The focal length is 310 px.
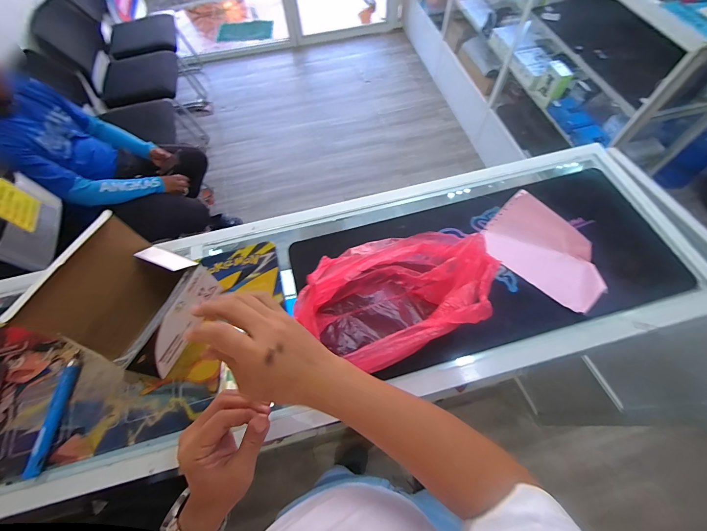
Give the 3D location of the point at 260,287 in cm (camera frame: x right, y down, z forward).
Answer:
(-17.2, 4.0, 56.7)

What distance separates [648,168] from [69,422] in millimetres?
2121

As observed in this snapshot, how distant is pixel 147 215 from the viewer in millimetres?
1312

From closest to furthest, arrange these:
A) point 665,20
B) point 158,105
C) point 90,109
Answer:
1. point 665,20
2. point 90,109
3. point 158,105

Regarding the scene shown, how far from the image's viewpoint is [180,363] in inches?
20.42

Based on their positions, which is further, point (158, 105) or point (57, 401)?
point (158, 105)

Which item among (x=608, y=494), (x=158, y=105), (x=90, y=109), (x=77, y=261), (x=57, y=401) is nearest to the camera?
(x=77, y=261)

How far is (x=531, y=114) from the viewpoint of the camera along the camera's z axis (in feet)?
5.676

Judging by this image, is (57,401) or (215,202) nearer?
(57,401)

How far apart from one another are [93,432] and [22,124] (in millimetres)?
1164

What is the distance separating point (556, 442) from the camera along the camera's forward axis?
1310 mm

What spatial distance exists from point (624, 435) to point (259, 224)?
1.701 m

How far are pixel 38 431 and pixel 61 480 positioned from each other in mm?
87

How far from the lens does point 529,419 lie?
1.331 metres

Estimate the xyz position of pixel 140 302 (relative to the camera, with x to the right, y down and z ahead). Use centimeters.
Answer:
(-35.1, 6.2, 50.7)

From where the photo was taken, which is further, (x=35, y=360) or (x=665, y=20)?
(x=665, y=20)

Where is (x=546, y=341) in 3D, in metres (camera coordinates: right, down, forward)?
(0.327, 0.129, 0.522)

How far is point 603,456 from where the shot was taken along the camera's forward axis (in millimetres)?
1244

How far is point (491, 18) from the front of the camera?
1.765m

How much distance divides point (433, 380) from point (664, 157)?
169.2 cm

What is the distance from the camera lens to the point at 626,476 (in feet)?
3.935

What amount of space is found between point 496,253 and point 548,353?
0.661 feet

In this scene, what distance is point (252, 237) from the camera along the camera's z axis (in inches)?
25.13
